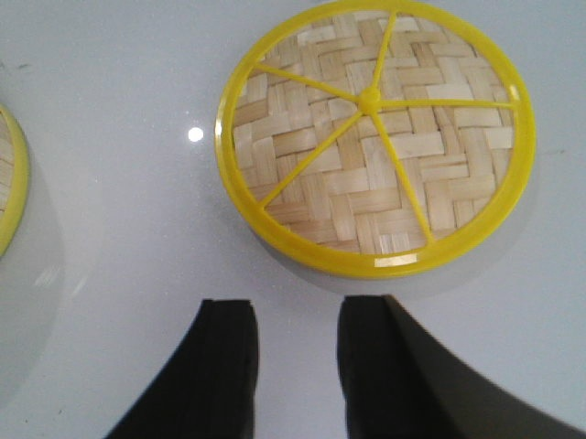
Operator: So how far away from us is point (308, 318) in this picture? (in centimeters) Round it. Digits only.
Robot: 30
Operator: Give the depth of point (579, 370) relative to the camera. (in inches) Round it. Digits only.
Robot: 11
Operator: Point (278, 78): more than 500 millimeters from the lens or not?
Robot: no
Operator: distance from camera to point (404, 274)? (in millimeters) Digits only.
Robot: 288
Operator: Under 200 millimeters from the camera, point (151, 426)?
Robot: yes
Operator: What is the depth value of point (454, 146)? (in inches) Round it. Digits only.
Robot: 12
